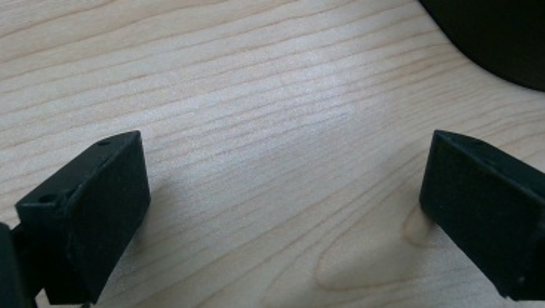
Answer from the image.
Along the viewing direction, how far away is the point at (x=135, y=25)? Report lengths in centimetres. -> 12.6 centimetres
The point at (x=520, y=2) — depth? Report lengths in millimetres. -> 105 millimetres
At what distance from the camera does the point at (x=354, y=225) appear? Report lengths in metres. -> 0.096 metres
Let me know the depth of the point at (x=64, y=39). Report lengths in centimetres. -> 12.2 centimetres
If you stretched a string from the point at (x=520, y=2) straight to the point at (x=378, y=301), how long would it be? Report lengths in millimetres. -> 104 millimetres
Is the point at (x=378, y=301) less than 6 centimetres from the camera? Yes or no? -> no
